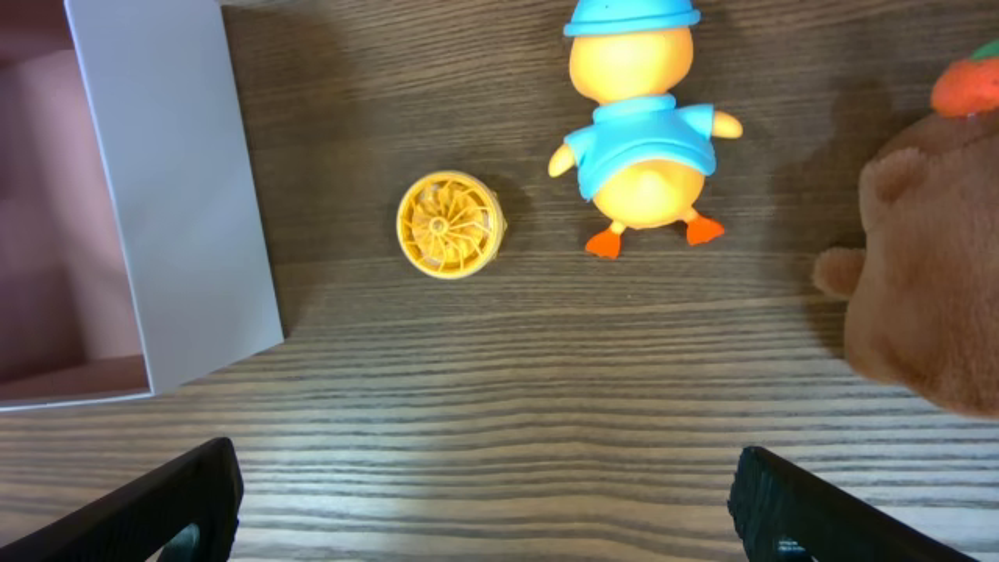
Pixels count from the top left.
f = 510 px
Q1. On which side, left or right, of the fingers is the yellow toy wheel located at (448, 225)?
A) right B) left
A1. B) left

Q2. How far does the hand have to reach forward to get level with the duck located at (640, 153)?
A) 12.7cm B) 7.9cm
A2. A) 12.7cm

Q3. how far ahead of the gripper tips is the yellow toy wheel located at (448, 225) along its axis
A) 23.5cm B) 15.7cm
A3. B) 15.7cm

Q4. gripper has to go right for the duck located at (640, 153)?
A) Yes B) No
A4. A) Yes

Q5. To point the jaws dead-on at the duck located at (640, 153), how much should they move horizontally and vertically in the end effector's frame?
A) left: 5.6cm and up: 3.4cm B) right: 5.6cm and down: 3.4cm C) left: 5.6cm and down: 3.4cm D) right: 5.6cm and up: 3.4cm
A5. D) right: 5.6cm and up: 3.4cm

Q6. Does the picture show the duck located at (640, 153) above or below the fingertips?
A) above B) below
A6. A) above

